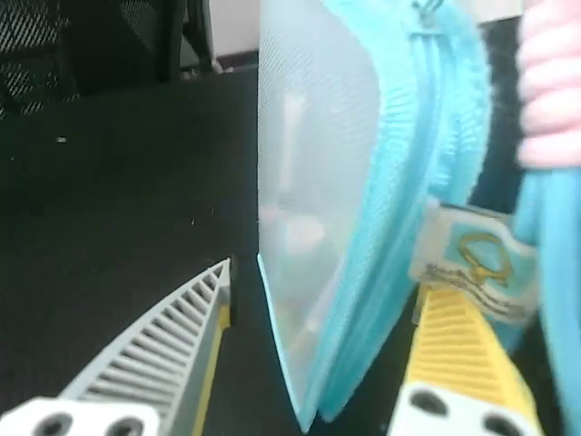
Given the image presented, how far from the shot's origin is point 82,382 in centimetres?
8.1

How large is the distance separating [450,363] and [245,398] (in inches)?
7.24

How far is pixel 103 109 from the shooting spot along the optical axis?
1.589 ft

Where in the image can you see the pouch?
[317, 226]

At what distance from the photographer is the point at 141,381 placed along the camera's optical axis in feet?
0.283

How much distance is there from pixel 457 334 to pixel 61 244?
0.326m

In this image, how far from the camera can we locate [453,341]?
10.0 cm

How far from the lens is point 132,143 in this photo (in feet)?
1.428

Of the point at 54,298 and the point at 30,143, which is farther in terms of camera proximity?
the point at 30,143

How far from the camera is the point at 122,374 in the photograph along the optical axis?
0.283 ft

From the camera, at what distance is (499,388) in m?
0.084

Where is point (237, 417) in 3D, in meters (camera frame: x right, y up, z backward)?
(-0.025, -0.119, -0.242)

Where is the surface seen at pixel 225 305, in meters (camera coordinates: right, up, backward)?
(-0.016, -0.027, -0.120)

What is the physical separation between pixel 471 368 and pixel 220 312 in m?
0.064

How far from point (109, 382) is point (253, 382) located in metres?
0.186

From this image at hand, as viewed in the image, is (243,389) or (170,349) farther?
(243,389)

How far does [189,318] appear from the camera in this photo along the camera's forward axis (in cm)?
10.7
